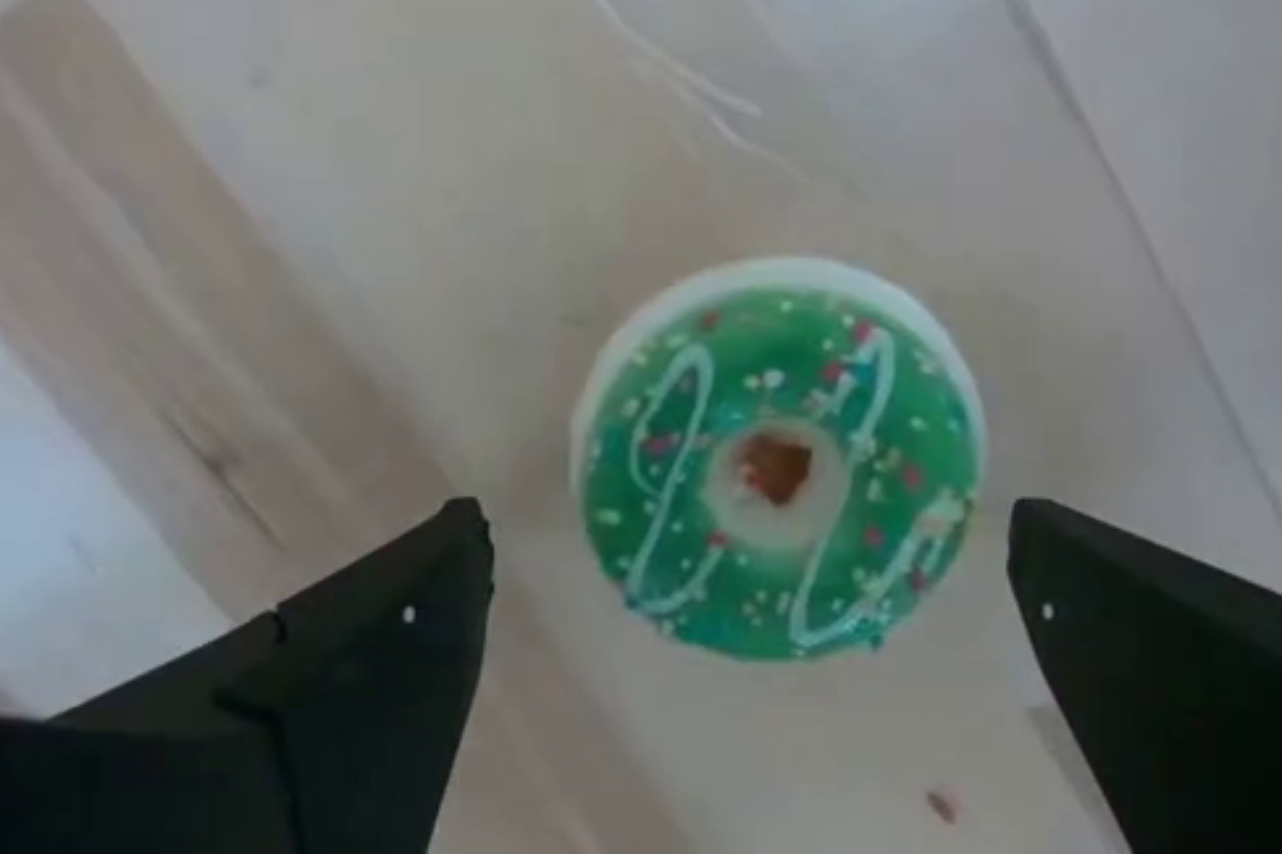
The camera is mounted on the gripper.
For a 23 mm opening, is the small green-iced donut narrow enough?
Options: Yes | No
No
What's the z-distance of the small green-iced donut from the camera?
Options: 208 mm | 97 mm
97 mm
